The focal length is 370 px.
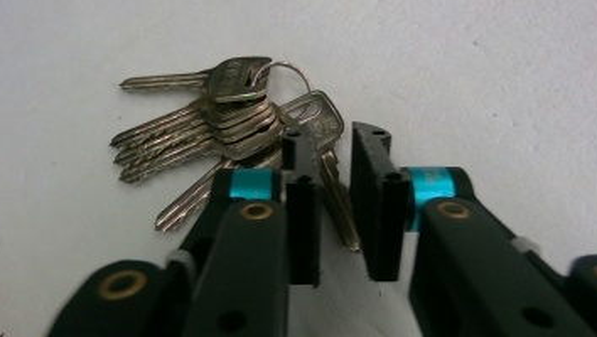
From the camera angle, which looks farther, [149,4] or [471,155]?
[149,4]

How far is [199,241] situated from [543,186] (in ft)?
0.337

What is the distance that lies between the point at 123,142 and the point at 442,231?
99 mm

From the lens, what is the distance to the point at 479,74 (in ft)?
0.410

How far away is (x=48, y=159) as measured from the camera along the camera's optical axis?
0.119 meters

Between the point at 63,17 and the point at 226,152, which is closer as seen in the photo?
the point at 226,152

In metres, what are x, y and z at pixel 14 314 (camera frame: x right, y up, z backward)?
(-0.080, -0.041, -0.103)

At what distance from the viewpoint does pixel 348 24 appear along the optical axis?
0.440 feet

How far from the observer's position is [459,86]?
124 mm

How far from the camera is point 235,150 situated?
4.33 inches

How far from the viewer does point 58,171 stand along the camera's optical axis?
4.63 inches

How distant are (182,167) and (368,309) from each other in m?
0.070

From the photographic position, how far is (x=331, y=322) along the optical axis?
0.101 m

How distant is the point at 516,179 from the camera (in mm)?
112

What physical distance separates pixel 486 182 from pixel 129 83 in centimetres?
12.1

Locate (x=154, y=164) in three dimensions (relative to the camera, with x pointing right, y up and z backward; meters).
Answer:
(-0.045, 0.001, -0.114)

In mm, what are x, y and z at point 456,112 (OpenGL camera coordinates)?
(52, 19, -120)

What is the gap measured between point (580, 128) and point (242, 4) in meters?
0.125

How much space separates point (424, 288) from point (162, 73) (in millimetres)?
109

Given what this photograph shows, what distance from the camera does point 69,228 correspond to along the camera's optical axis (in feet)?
0.364

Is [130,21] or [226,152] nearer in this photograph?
[226,152]
